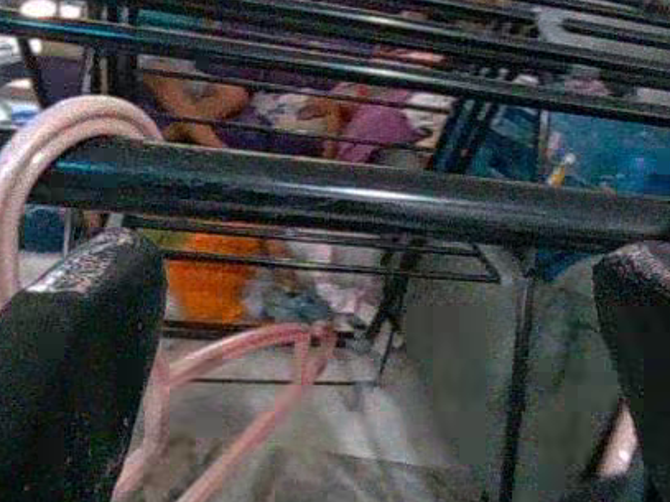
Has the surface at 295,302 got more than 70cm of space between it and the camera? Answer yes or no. yes
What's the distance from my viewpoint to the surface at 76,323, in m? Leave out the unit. 0.070
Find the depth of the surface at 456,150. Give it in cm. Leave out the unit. 105.6
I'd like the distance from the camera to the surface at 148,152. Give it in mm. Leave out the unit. 188
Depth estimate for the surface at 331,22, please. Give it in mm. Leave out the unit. 397
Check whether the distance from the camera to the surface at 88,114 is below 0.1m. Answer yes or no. no
